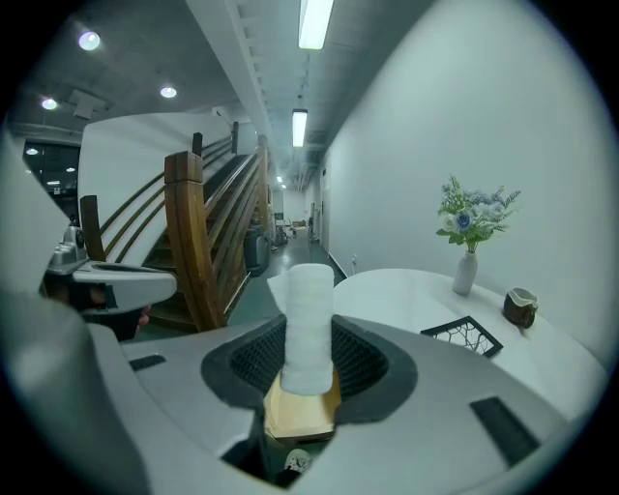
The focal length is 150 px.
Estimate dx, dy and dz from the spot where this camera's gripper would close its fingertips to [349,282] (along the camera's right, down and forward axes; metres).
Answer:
(0.133, 0.064, 0.334)

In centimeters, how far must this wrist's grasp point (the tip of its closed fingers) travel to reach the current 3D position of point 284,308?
1.3

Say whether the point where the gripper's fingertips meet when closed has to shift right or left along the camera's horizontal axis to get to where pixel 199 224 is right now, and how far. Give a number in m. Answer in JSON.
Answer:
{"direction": "left", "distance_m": 0.579}

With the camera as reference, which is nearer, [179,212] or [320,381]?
[320,381]

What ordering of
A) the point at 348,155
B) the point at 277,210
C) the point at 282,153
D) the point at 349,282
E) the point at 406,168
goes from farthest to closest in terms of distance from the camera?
the point at 277,210, the point at 282,153, the point at 348,155, the point at 406,168, the point at 349,282

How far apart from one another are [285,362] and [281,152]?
3886 mm

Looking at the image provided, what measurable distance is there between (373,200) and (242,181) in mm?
1379

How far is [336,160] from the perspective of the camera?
210.3 cm

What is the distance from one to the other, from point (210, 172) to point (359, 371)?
3.805 meters

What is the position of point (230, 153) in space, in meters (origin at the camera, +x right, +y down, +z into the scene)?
(-2.274, -2.669, 3.511)

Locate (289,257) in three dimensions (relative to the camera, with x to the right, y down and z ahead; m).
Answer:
(-0.387, 0.241, 2.838)

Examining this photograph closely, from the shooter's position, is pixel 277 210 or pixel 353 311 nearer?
pixel 353 311

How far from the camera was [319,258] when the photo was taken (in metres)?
2.756

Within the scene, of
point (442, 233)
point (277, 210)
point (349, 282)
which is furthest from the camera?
point (277, 210)

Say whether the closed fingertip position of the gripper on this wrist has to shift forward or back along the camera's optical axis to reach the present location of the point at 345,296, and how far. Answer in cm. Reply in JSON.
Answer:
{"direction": "forward", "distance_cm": 26.2}

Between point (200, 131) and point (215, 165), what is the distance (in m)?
0.862

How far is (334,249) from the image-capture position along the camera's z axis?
7.967 ft

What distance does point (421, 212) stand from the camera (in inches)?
25.39

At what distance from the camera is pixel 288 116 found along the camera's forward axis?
1966mm

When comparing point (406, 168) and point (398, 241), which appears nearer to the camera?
point (406, 168)

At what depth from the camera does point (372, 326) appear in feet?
0.274

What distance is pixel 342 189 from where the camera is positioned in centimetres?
189.9

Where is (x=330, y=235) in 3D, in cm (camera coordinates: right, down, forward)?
(38.5, -18.4, 265.7)

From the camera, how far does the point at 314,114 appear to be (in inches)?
76.41

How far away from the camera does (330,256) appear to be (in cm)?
267.1

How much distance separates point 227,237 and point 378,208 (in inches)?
50.34

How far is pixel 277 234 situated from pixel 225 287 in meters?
2.551
